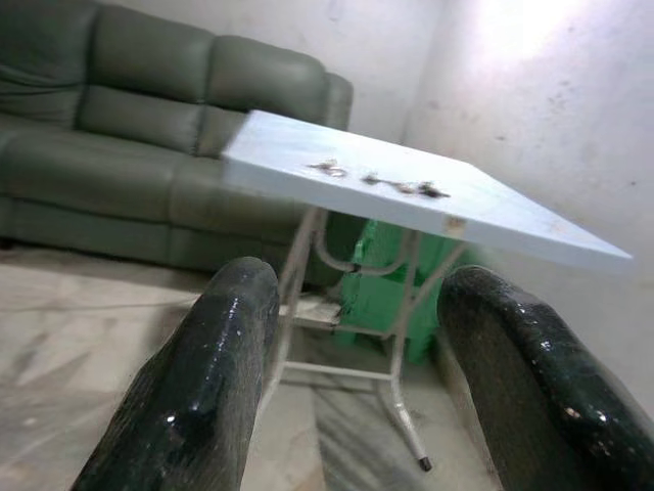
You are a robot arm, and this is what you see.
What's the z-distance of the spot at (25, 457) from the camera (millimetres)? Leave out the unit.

862

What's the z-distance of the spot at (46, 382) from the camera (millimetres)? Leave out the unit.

1005

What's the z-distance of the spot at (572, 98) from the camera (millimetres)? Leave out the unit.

1143

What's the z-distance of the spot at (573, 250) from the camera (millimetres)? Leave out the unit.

765

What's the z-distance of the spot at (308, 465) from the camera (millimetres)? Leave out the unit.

992

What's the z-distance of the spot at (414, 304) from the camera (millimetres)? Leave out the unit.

1194

